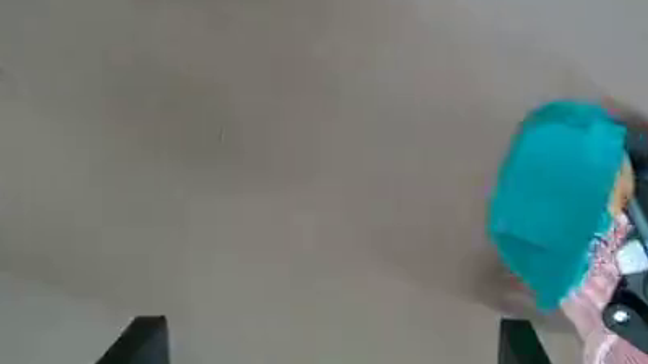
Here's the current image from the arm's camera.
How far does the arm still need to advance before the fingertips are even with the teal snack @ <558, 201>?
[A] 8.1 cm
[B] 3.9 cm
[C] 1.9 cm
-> A
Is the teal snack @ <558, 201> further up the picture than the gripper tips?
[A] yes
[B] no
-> A
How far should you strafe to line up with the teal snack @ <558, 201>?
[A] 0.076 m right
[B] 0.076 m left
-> A
